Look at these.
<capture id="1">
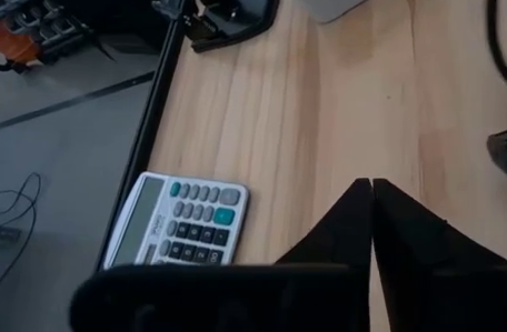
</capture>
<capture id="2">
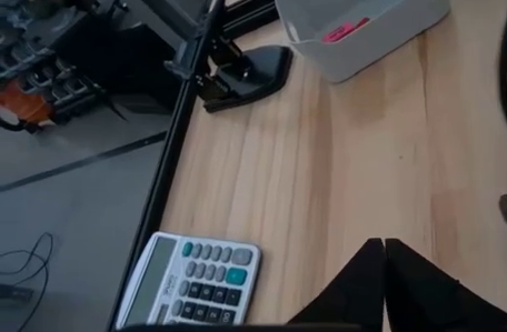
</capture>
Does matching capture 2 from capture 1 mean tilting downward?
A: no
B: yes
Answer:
A
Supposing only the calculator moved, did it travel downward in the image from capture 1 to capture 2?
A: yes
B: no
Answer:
A
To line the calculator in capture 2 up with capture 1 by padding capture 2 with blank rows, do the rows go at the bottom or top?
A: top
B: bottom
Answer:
B
